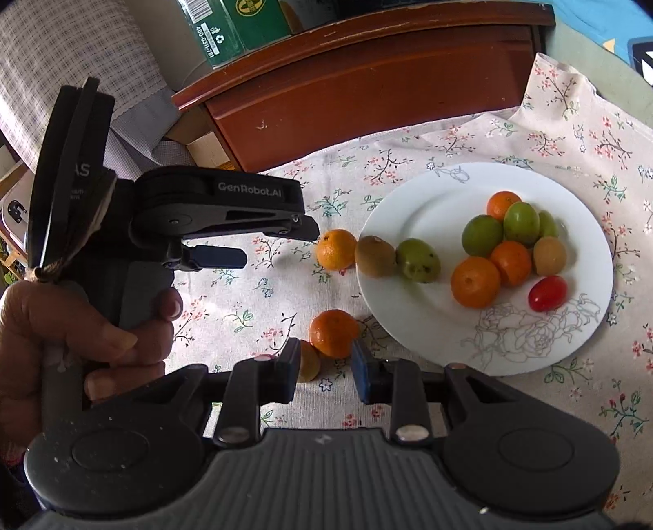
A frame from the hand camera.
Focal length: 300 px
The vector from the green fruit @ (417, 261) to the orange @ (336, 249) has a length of 6.6cm.
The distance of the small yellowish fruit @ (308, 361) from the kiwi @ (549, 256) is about 17.4cm.
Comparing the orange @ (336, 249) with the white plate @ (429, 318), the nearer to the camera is the white plate.
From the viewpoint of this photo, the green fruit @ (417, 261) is 19.3cm away.
